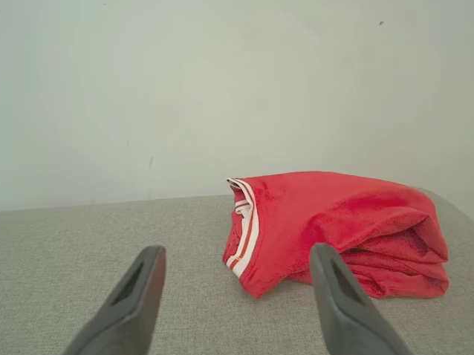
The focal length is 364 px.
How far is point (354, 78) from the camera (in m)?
0.58
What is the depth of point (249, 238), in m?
0.33
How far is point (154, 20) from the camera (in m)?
0.52
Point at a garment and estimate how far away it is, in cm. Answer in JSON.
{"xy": [347, 224], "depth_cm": 30.8}
